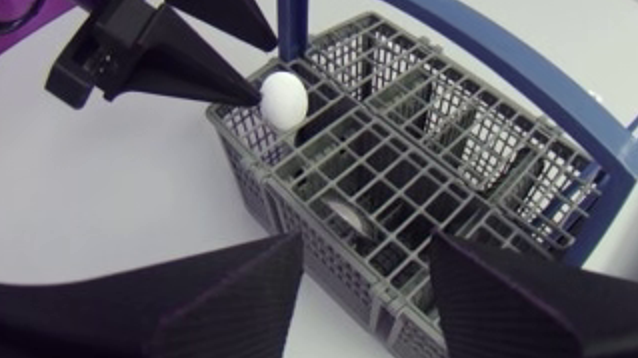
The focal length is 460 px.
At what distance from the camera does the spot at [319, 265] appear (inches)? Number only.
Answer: 11.8
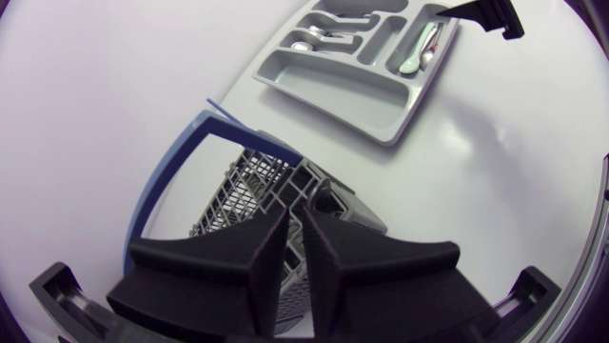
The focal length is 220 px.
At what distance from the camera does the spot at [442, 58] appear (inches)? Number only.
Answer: 8.8
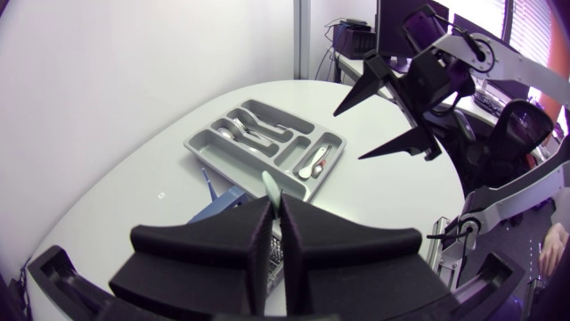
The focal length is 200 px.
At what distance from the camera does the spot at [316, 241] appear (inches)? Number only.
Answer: 1.7
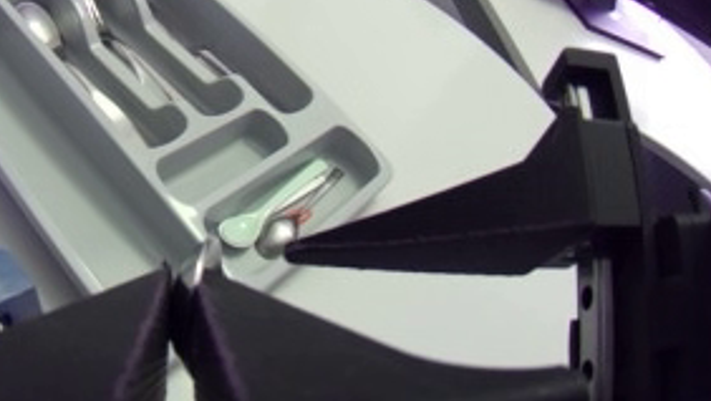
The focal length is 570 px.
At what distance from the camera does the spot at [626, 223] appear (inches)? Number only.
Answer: 5.2
